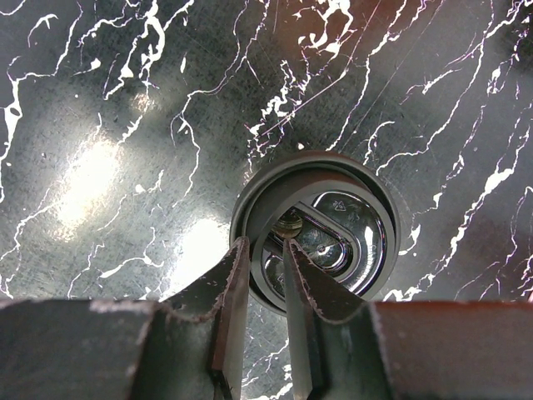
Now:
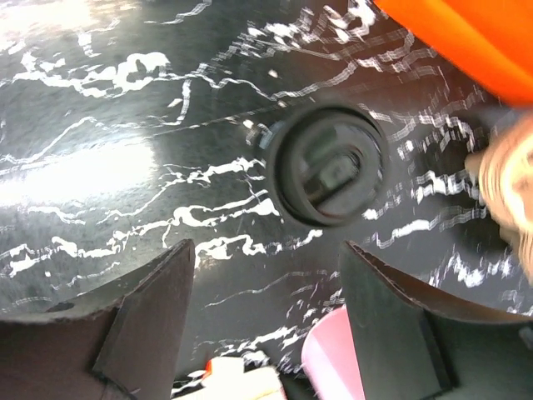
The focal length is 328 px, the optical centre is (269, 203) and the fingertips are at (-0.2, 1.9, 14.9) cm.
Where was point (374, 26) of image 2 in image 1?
[352, 5]
